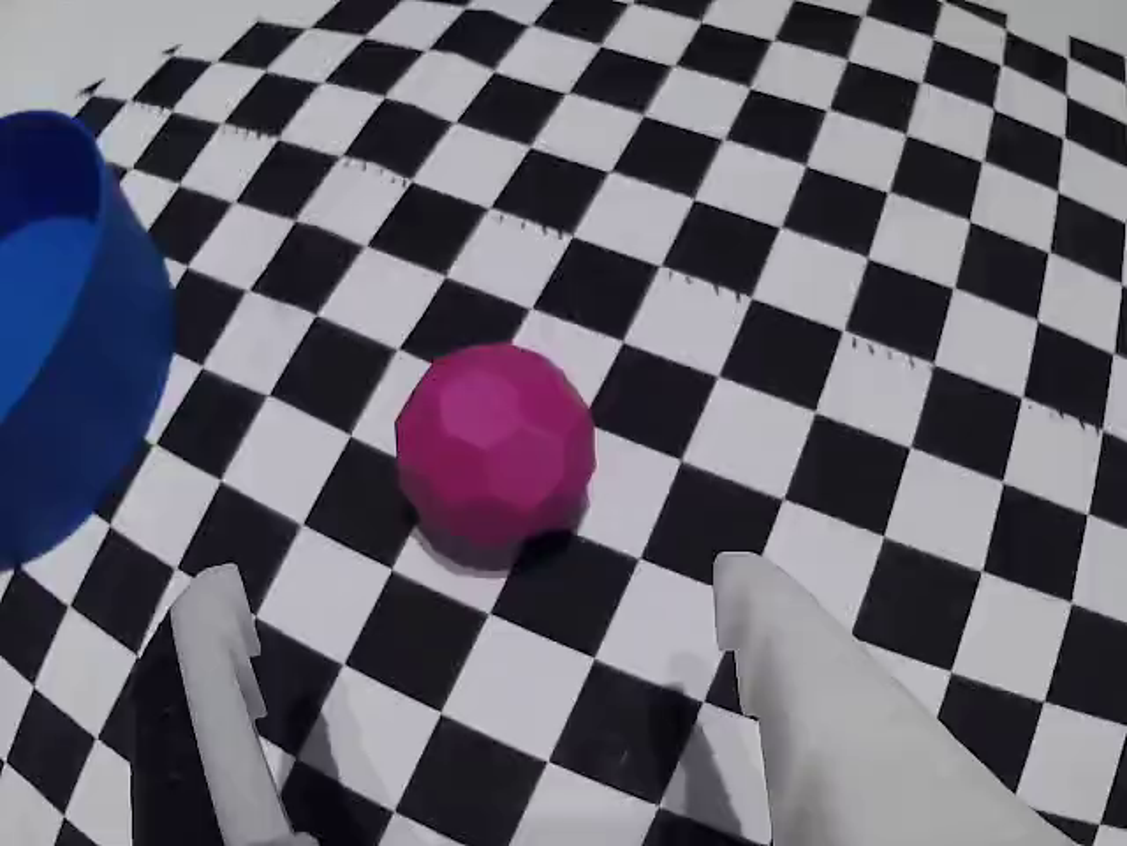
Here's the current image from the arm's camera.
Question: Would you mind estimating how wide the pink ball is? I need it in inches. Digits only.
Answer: 1.3

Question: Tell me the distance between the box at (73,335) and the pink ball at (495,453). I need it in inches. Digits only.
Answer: 3.3

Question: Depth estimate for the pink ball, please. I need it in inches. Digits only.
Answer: 5.8

